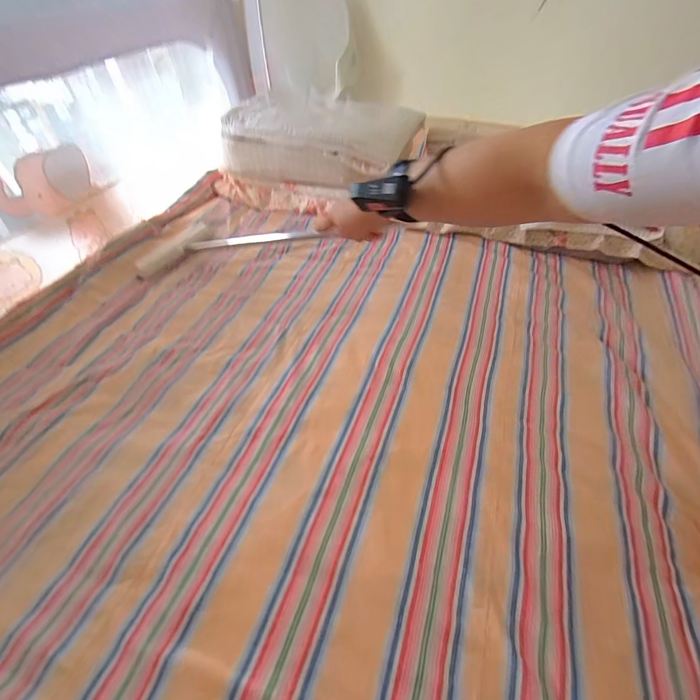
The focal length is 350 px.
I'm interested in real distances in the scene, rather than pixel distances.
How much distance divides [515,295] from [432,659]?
2.217 ft

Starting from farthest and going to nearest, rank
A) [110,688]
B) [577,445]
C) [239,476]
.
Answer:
[577,445] → [239,476] → [110,688]

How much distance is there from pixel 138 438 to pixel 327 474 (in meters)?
0.334

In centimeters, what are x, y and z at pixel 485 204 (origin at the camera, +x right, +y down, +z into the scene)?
(13.4, -14.4, 34.3)

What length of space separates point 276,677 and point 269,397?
14.82 inches

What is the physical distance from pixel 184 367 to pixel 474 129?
1.360 m

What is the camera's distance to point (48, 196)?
874 mm

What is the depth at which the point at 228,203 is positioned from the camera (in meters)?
1.191

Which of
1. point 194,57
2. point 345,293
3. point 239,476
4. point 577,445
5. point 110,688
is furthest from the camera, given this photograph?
point 194,57

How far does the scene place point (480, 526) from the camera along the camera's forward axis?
47.5cm

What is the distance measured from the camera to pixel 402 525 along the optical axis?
0.486 m

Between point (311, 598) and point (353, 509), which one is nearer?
point (311, 598)

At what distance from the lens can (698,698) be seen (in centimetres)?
39.1

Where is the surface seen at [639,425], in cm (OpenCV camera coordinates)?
(50.2, 13.1, 59.9)

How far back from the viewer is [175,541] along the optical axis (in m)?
0.481

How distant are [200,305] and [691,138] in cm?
89.0

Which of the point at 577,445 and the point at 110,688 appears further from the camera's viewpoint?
the point at 577,445

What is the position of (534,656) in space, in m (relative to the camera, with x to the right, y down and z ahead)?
(0.212, 0.351, 0.396)

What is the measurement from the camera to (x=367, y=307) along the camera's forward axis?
2.649 ft

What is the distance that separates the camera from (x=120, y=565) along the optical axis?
18.28 inches

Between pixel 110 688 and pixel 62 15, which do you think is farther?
pixel 62 15

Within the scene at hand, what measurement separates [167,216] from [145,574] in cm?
99.6

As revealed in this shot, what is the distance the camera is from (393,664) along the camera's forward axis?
388 mm
